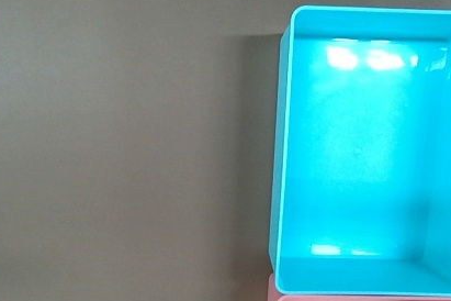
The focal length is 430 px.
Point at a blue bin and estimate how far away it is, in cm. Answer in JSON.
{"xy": [391, 95], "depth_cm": 55.7}
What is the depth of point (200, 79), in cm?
55.1
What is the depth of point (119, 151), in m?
0.57
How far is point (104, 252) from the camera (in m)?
0.59
